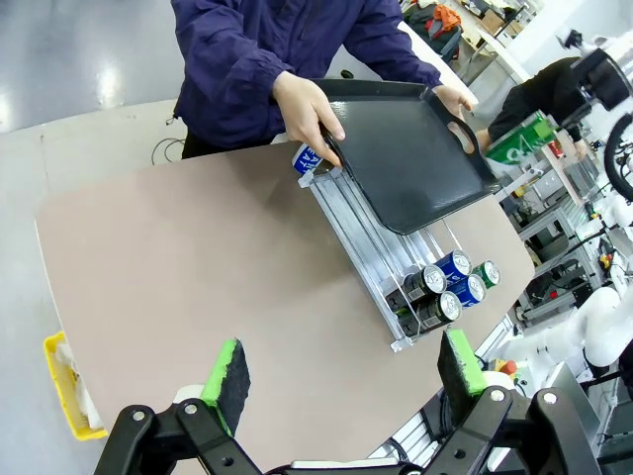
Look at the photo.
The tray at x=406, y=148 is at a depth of 617 mm.
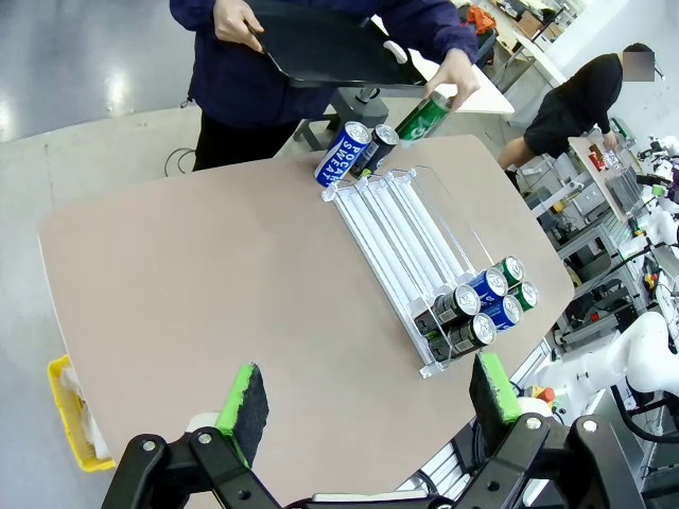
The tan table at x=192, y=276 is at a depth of 524 mm.
